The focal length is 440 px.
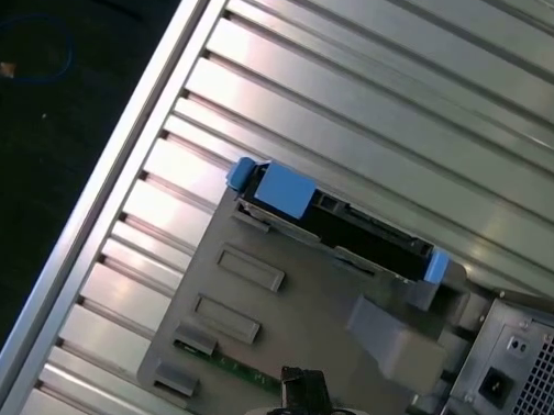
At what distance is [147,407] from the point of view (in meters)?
0.36

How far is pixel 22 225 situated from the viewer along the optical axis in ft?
3.96

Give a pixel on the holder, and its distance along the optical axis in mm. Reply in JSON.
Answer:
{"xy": [289, 313], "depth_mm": 362}

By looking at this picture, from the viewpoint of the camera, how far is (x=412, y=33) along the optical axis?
38.7cm

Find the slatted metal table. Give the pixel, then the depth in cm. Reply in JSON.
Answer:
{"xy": [419, 66], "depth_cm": 38.6}

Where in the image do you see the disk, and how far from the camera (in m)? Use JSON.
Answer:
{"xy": [339, 222], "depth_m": 0.220}

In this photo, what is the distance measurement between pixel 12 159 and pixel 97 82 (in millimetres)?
321

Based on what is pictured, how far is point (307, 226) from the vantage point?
21.9 cm

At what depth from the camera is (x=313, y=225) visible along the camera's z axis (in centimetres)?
21.9

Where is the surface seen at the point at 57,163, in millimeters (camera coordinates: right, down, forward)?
(-616, -125, 1217)

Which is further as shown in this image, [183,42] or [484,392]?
[183,42]

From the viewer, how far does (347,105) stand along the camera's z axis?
382 mm

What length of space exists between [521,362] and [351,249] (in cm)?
20.2

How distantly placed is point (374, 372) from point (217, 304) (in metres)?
0.14

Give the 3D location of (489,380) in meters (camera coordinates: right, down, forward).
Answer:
(0.170, 0.138, 0.341)

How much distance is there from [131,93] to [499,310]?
112.7 centimetres

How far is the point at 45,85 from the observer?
1.23 m

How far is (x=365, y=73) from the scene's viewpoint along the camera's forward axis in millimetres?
385
